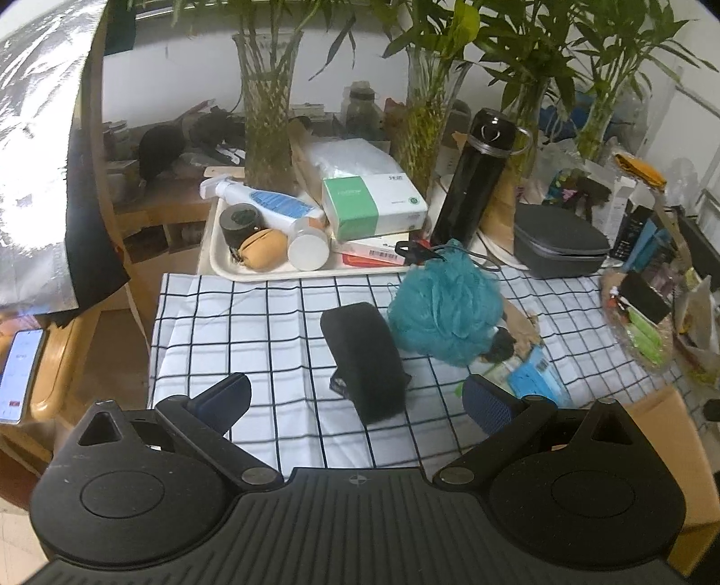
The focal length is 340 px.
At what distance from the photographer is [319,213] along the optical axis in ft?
1.584

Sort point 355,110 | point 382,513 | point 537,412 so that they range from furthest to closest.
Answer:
point 355,110 > point 537,412 > point 382,513

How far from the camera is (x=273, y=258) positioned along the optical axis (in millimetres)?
430

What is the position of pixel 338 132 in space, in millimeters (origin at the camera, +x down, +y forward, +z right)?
(-453, 827, -51)

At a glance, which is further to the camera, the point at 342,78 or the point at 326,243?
the point at 342,78

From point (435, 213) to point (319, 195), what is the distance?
0.783 ft

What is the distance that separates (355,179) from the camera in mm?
468

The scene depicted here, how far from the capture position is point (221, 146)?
663mm

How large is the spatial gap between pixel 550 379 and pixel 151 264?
88.9 centimetres

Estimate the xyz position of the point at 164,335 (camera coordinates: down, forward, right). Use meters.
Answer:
(0.045, 0.355, -0.234)

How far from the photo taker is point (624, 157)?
2.056 ft

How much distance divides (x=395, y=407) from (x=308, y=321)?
0.531 feet

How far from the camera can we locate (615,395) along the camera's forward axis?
14.91 inches

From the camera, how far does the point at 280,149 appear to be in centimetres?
49.1

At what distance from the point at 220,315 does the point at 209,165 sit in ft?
1.365

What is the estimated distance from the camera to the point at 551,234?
1.619 feet

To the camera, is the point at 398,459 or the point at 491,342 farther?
the point at 491,342

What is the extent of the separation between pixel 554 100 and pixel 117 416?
1.314 metres

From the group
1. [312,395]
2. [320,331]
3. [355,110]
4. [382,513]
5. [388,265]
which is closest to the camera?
[382,513]

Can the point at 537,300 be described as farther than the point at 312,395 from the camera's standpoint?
Yes

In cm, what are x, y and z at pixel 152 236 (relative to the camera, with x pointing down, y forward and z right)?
(-17.0, 77.1, -55.6)

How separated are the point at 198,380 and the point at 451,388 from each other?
0.287 meters

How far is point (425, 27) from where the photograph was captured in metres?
0.372
